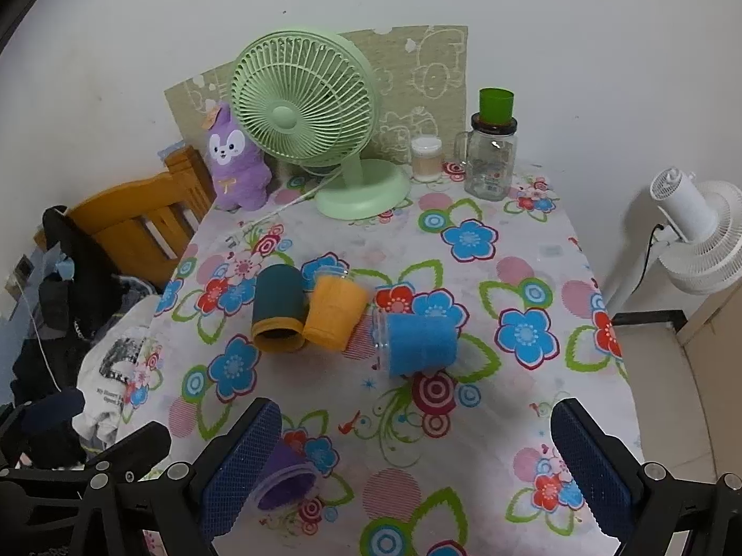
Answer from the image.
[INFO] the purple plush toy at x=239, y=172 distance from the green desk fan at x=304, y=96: 11.3 inches
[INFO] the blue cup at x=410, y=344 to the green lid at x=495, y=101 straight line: 14.4 inches
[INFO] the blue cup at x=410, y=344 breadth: 2.4 inches
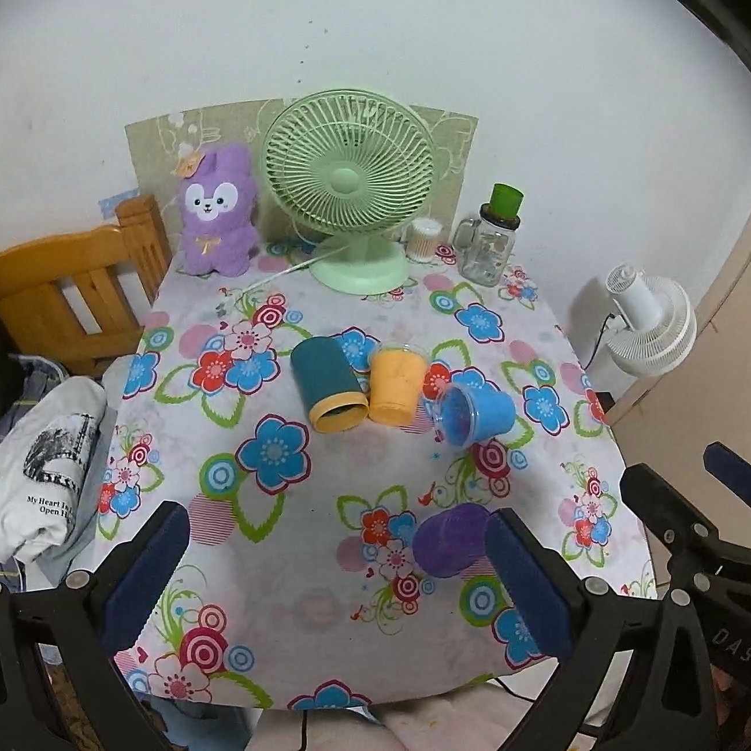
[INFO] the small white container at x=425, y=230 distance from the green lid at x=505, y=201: 6.2 inches
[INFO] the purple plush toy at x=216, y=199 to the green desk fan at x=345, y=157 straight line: 9.9 inches
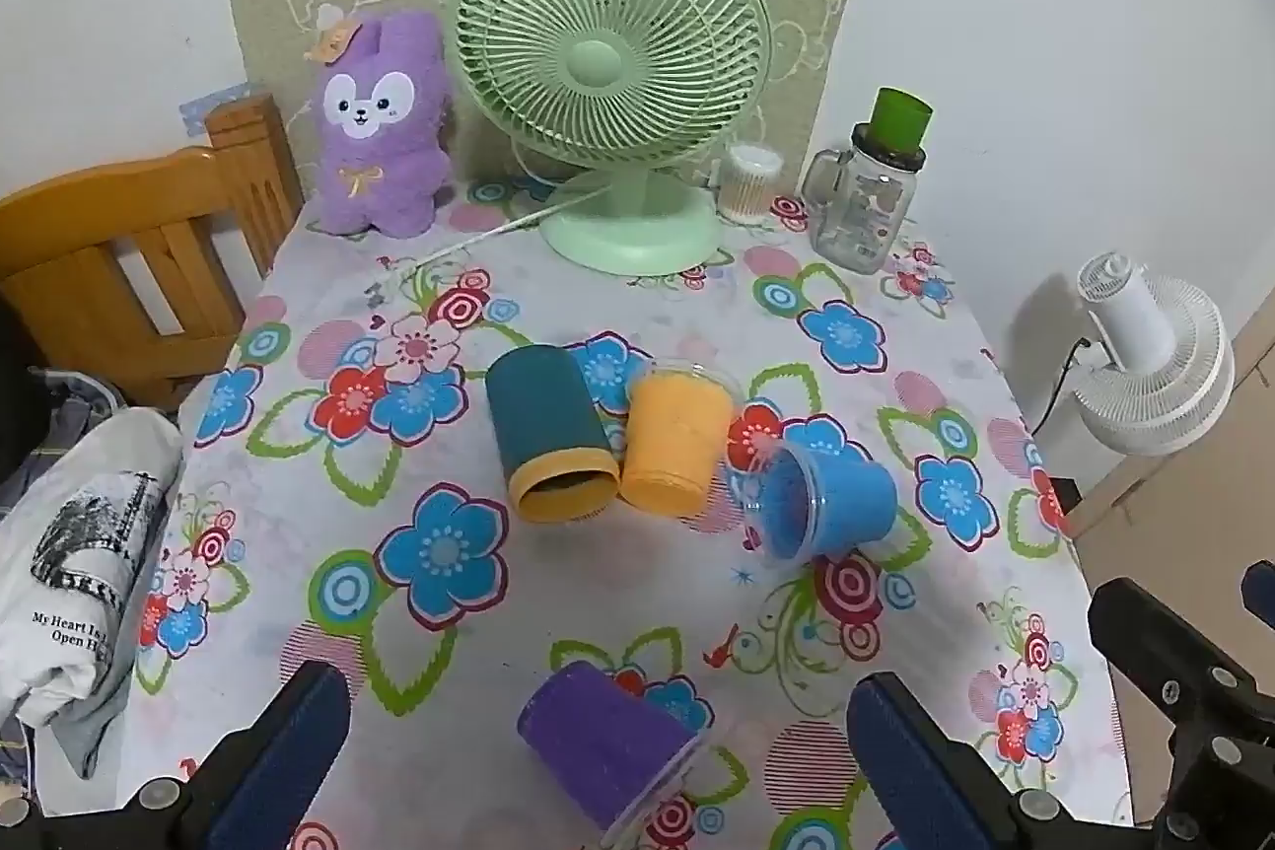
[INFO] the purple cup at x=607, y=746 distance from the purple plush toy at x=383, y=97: 21.1 inches
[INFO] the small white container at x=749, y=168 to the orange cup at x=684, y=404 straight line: 12.8 inches
